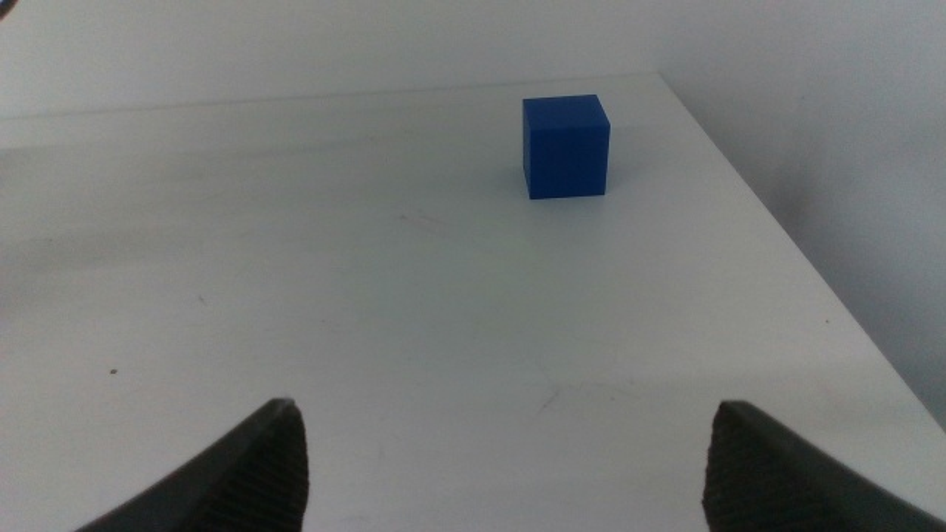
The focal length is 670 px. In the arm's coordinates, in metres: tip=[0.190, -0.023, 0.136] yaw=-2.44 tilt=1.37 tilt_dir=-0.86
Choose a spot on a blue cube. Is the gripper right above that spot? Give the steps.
Blue cube: at (566, 145)
Spot straight below the gripper: below the image
Offset right in the image ≈ 0.050 m
Offset up in the image ≈ 0.320 m
Image right, in the arm's axes = (cos(yaw), sin(yaw)) = (cos(-2.44), sin(-2.44)) = (-0.764, -0.645)
Image up, in the arm's axes = (-sin(yaw), cos(yaw)) = (0.645, -0.764)
Move = offset right · image right + offset up · image up = 0.050 · (-0.764, -0.645) + 0.320 · (0.645, -0.764) = (0.168, -0.277) m
New position = tip + move = (0.190, -0.023) + (0.168, -0.277) = (0.358, -0.300) m
Length of the move = √(0.168² + (-0.277)²) = 0.324 m
Lined up (within 0.02 m)? 0.324 ≥ 0.02, so no
